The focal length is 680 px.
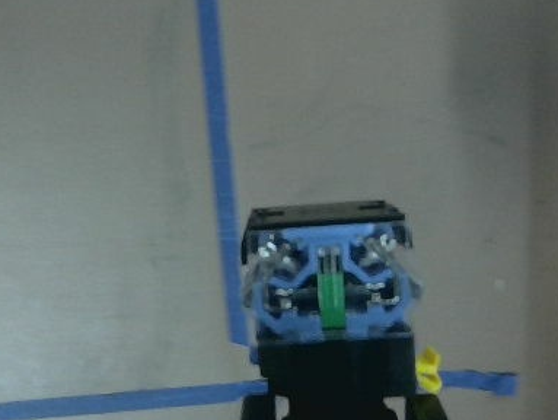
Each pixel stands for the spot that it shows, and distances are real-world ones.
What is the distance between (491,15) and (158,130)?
0.162m

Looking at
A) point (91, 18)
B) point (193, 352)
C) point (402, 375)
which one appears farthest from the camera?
point (193, 352)

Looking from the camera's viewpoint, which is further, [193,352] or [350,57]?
[193,352]

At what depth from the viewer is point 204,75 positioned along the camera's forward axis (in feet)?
1.010

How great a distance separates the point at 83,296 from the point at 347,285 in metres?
0.209

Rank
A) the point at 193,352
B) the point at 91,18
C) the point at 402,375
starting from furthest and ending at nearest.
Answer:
1. the point at 193,352
2. the point at 91,18
3. the point at 402,375

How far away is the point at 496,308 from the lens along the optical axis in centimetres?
33.2

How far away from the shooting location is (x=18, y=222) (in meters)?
0.316

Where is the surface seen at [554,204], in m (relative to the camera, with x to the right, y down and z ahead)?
(0.133, -0.002, 0.324)

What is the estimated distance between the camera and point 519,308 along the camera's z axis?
332mm

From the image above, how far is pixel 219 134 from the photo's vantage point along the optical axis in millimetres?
313

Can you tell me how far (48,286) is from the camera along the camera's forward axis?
322mm

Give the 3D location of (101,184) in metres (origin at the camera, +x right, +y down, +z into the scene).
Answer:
(-0.082, -0.012, 0.315)

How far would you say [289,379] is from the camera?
14.5 cm

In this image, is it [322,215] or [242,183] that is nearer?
[322,215]

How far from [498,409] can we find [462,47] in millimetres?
180

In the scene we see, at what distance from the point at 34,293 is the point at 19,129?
78 millimetres

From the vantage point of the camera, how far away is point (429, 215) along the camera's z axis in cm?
32.3

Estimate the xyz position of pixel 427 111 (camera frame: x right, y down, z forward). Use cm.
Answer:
(6.9, -4.6, 31.4)

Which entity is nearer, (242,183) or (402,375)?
(402,375)

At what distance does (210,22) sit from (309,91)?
54 millimetres

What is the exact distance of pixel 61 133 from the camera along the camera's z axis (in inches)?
12.21

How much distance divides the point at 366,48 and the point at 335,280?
190 millimetres
